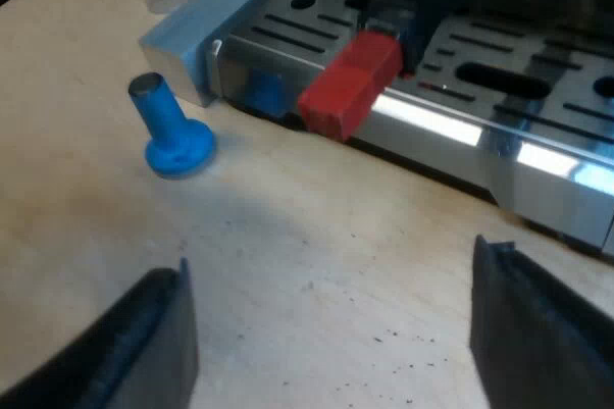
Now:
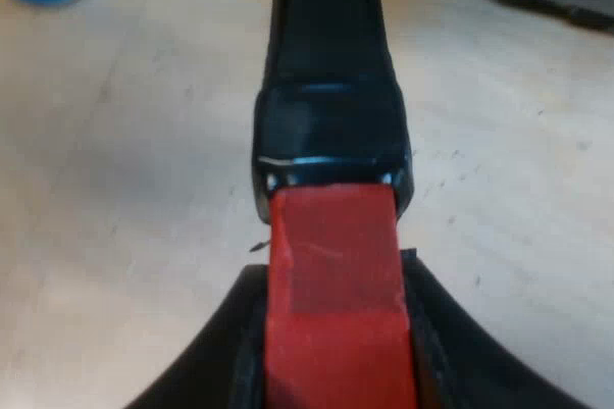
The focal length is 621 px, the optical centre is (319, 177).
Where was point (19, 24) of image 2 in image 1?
[151, 187]
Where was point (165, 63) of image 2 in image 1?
[235, 228]
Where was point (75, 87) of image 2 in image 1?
[170, 236]
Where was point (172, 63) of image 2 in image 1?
[240, 229]
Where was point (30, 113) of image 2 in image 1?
[134, 250]
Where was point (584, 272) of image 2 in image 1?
out of view
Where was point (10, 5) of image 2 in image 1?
[150, 173]
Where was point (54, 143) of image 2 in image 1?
[142, 274]
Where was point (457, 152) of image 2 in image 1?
[434, 339]
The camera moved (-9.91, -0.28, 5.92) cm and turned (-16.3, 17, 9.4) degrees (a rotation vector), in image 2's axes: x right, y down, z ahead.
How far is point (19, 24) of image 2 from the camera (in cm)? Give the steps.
Match in image 1: (151, 187)
Lens distortion: small
Corrected for the turn = (151, 187) rotated by (16.3, -17, -9.4) degrees = (-93, 44)
Shift in x = -93 − 19 = -112 px
Pixels from centre = -93 − 319 = -412 px
Depth = (focal length × move right − pixels from centre × move ahead) / shift = (621 × (-9.91) − (-412) × 5.92) / (-112) = (-6154.11 − (-2439.04)) / (-112) = -3715.07 / (-112) = 33.2 cm
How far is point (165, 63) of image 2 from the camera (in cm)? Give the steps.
Match in image 1: (235, 228)
Lens distortion: small
Corrected for the turn = (235, 228) rotated by (16.3, -17, -9.4) degrees = (26, 77)
Shift in x = 26 − 165 = -139 px
Pixels from centre = 26 − 319 = -293 px
Depth = (focal length × move right − pixels from centre × move ahead) / shift = (621 × (-9.91) − (-293) × 5.92) / (-139) = (-6154.11 − (-1734.56)) / (-139) = -4419.55 / (-139) = 31.8 cm
